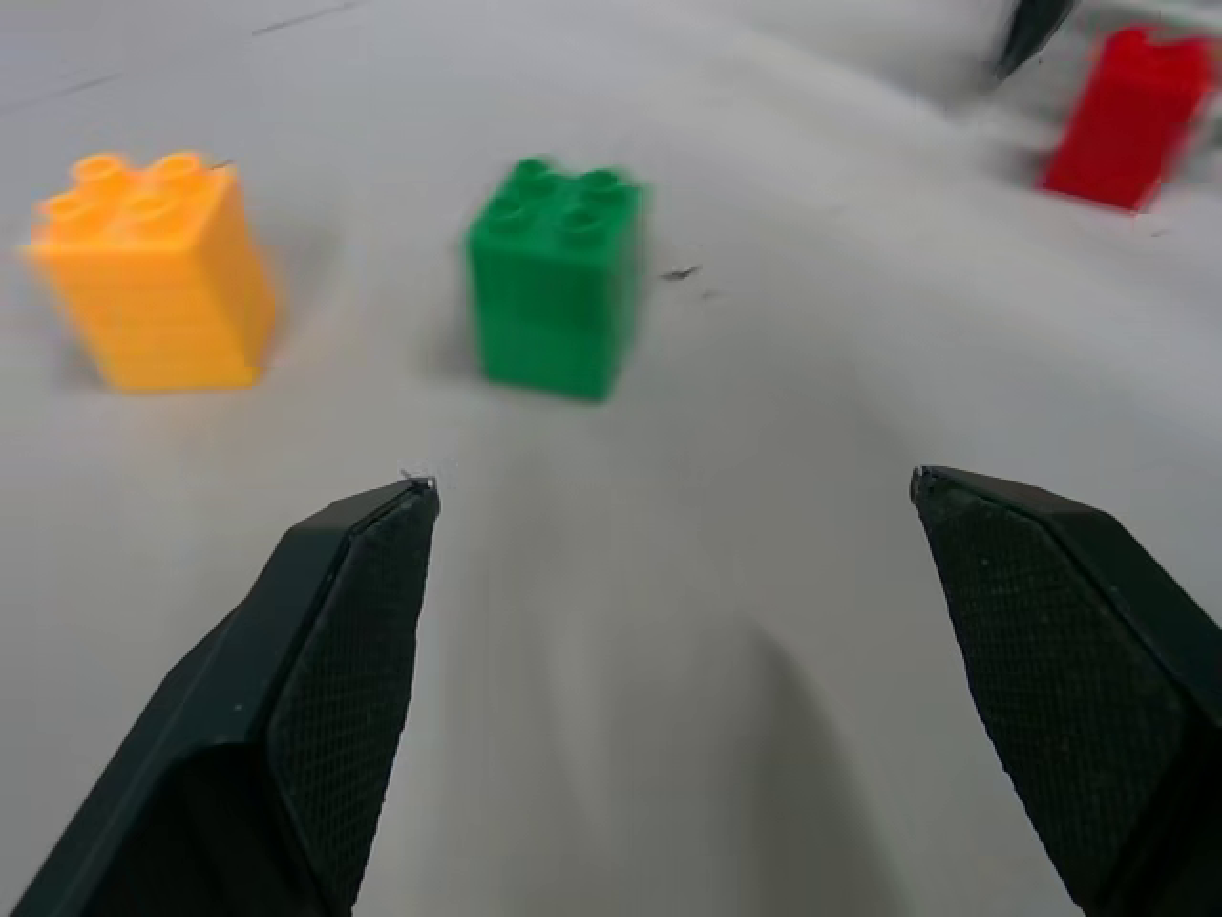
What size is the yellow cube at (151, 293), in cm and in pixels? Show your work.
True size ≈ 4.6 cm
Edge pixels: (146, 167), (156, 390)
Size in pixels = sqrt((156 - 146)^2 + (390 - 167)^2) = 223 px
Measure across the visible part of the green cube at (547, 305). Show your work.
True size ≈ 4.6 cm
Edge pixels: (535, 389), (567, 171)
Size in pixels = sqrt((567 - 535)^2 + (389 - 171)^2) = 220 px
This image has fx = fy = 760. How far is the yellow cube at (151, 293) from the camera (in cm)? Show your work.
Depth = focal length * true size / size in pixels = 760 * 4.6 / 223 = 15.7 cm
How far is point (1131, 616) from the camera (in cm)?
6.3
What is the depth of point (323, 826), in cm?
6.3
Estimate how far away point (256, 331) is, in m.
0.170
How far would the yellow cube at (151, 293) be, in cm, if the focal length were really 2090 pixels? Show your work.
Depth = focal length * true size / size in pixels = 2090 * 4.6 / 223 = 43.1 cm
